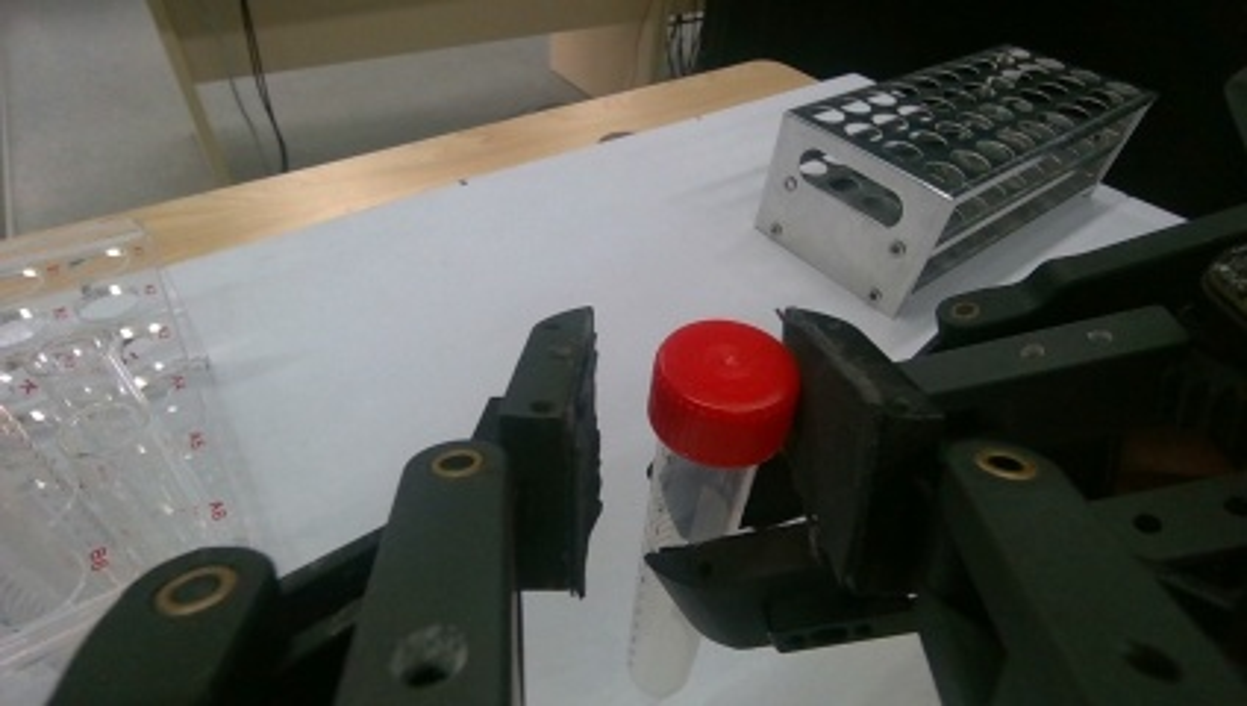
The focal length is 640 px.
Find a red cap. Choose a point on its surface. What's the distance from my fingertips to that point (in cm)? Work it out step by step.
Where the fingertips would meet: pixel (679, 364), depth ~ 11.2 cm
Red cap: pixel (724, 386), depth ~ 9.1 cm
Ahead = object depth - fingertip depth = 9.1 - 11.2 = -2.1 cm
Right of the fingertips ~ 0.5 cm
Down from the fingertips ~ 0.3 cm
Straight-line distance = sqrt(ahead**2 + right**2 + down**2) = sqrt((-2.1)**2 + 0.5**2 + 0.3**2) = 2.2 cm
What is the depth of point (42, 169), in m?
1.589
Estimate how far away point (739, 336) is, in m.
0.086
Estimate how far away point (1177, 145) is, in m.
0.817
